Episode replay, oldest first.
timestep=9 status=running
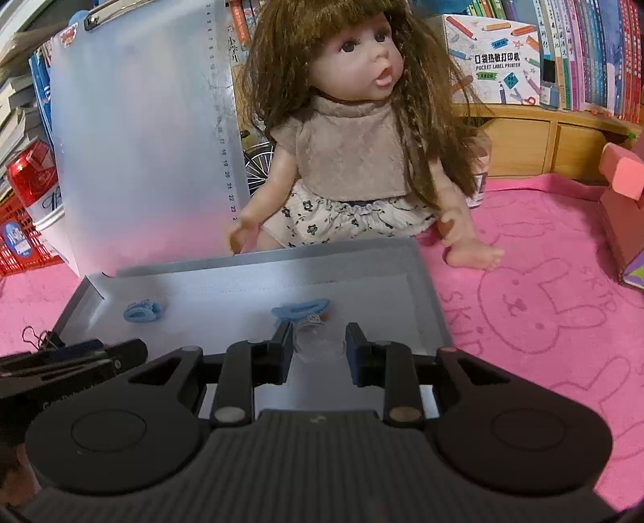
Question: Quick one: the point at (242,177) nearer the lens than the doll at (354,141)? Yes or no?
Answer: no

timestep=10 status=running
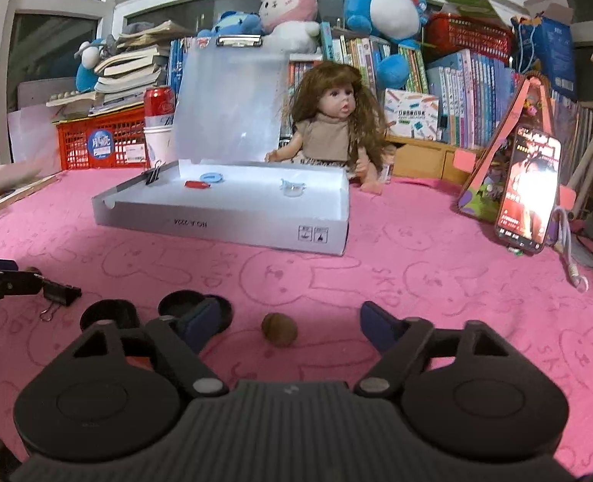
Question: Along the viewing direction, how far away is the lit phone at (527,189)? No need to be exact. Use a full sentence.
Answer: The camera's distance to the lit phone at (527,189) comes out to 28 centimeters.

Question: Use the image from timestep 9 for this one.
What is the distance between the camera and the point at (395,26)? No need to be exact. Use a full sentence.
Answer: The distance between the lens and the point at (395,26) is 16 centimeters.

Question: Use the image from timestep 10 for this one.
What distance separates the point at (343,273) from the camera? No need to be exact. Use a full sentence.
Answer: The point at (343,273) appears at a camera distance of 24 centimeters.

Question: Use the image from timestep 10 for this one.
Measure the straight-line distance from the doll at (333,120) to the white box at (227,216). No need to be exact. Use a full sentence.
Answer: The doll at (333,120) and the white box at (227,216) sit about 30 centimeters from each other.

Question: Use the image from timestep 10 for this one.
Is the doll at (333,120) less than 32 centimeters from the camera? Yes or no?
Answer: no

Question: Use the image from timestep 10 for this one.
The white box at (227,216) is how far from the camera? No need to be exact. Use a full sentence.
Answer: Looking through the camera, the white box at (227,216) is about 26 centimeters away.

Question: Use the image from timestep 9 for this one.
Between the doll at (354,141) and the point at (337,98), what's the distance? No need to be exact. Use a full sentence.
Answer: The doll at (354,141) and the point at (337,98) are 3 centimeters apart.

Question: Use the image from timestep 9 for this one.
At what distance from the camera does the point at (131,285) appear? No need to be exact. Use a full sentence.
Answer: The distance between the lens and the point at (131,285) is 23 centimeters.

